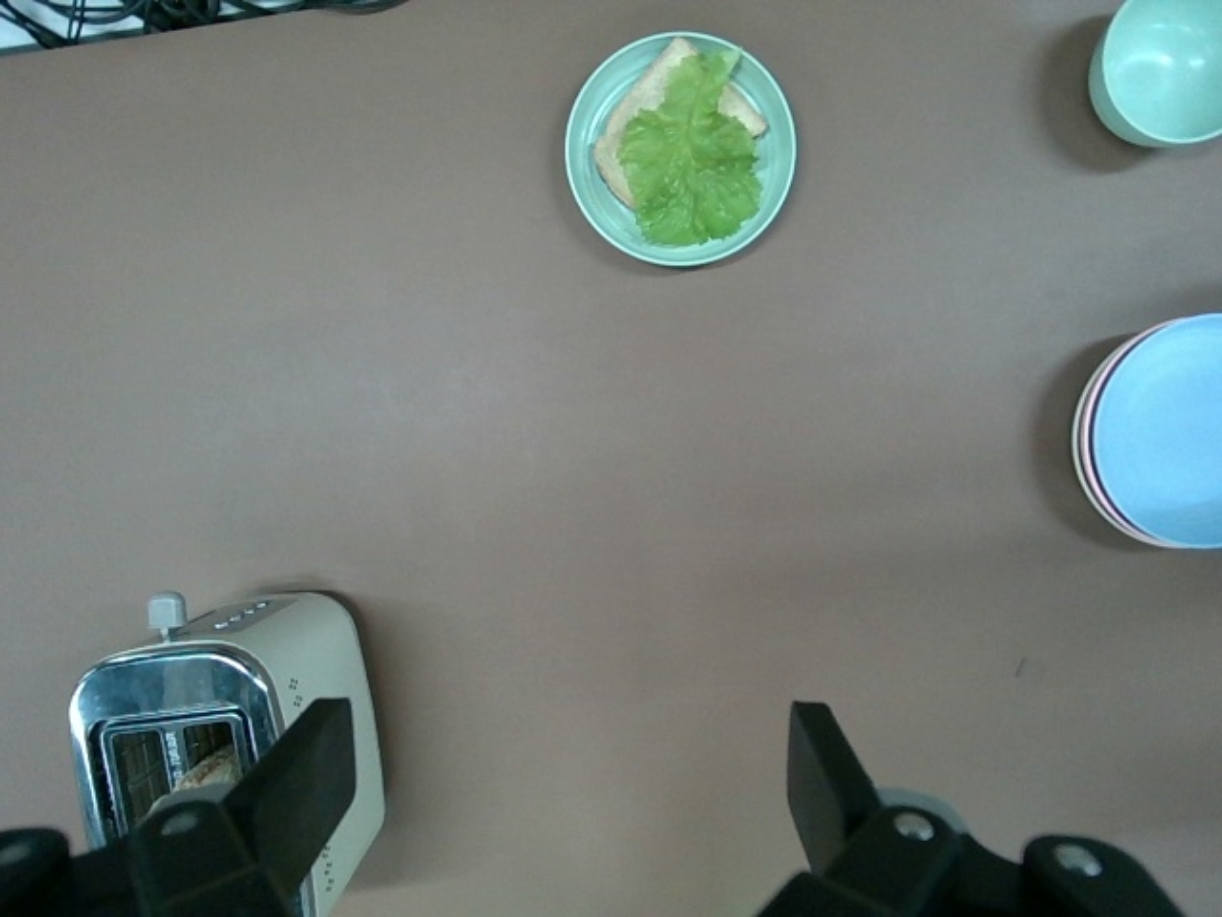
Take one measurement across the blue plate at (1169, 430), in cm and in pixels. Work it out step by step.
True span ≈ 17.9 cm
Opposite edges: (1157, 331), (1157, 537)
Span in pixels = 537 - 331 = 206 px
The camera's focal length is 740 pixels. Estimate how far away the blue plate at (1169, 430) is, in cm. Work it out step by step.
Distance from the camera = focal length * true span / span in pixels = 740 * 17.9 / 206 = 64.3 cm
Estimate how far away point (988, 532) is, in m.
0.677
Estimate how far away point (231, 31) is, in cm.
66.6
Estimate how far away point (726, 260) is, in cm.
66.8
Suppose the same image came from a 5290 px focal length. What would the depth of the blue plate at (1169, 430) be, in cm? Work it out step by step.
Distance from the camera = focal length * true span / span in pixels = 5290 * 17.9 / 206 = 459.7 cm
